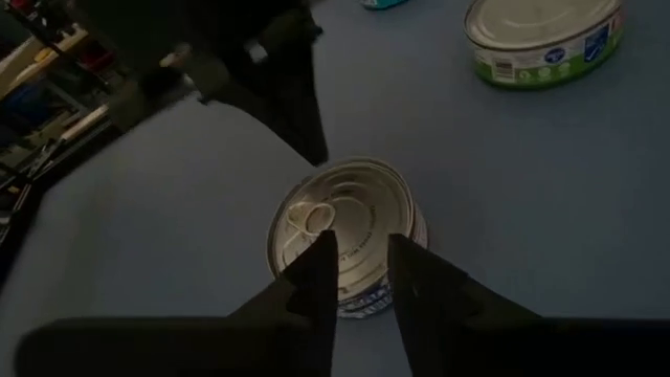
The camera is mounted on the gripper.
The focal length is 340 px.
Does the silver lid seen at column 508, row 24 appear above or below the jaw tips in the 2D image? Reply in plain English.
In the 2D image, the silver lid seen at column 508, row 24 is above the jaw tips.

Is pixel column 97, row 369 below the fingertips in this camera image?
Yes.

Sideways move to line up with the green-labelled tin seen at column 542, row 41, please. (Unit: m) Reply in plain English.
0.102 m right to line up with the green-labelled tin seen at column 542, row 41.

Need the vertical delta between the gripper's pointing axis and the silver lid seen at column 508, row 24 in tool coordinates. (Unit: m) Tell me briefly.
Approximately 0.081 m up.

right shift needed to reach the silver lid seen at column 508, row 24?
Yes.

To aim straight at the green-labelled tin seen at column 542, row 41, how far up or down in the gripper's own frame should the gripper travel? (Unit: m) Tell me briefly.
Jog 0.070 m up.

